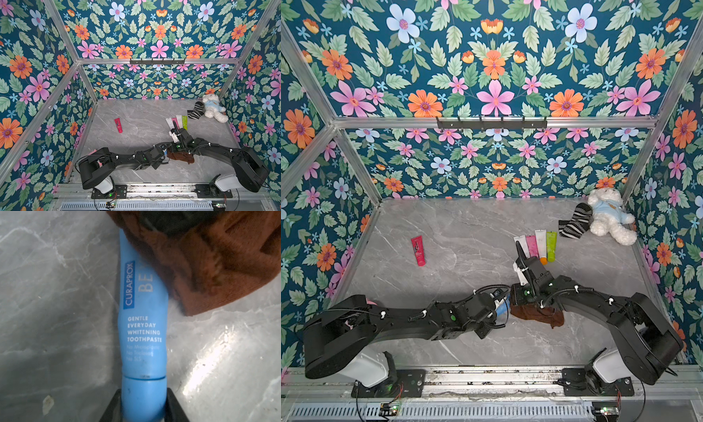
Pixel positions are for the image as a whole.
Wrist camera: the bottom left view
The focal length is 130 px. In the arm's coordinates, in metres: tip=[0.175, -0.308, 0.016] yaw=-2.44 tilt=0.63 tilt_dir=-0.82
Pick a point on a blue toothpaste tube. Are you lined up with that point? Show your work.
Blue toothpaste tube: pixel (143, 323)
Going straight down, the gripper lands at: (147, 394)
Offset right in the image ≈ -0.002 m
Offset up in the image ≈ 0.045 m
Image right, in the arm's axes = (cos(yaw), sin(yaw)) = (cos(-2.44), sin(-2.44)) = (-0.764, -0.645)
Image up, in the arm's axes = (-sin(yaw), cos(yaw)) = (0.645, -0.764)
Move = offset right × image right + offset up × image up = -0.002 × (-0.764, -0.645) + 0.045 × (0.645, -0.764) = (0.031, -0.033) m
New position = tip + move = (0.175, -0.308) + (0.031, -0.033) = (0.206, -0.341) m
Length of the move = √(0.031² + (-0.033)²) = 0.045 m
Lined up (within 0.02 m)? 0.045 ≥ 0.02, so no
